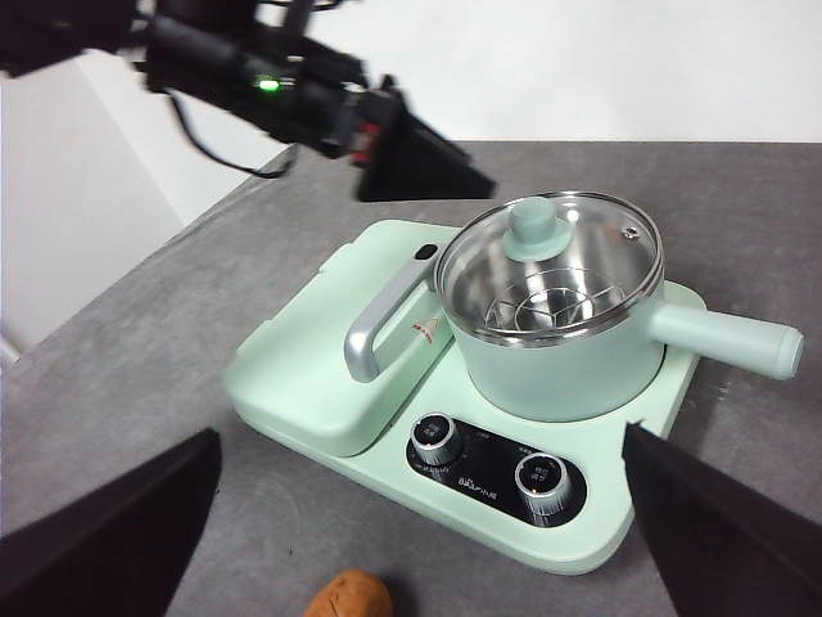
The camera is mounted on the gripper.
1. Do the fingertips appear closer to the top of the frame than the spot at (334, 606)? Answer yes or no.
yes
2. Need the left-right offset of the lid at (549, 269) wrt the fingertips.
0.089 m to the right
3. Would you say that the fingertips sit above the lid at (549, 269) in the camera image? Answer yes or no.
no
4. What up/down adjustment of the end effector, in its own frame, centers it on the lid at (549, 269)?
0.050 m down
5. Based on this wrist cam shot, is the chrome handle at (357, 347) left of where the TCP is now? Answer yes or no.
yes
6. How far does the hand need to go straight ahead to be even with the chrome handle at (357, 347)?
0.292 m
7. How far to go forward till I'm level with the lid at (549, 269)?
0.284 m
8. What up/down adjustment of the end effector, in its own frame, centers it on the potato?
0.235 m down
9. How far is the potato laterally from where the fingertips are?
0.043 m to the left
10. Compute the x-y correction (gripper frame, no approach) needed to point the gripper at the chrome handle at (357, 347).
0.048 m to the left / 0.115 m down
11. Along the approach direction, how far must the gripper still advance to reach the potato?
0.177 m
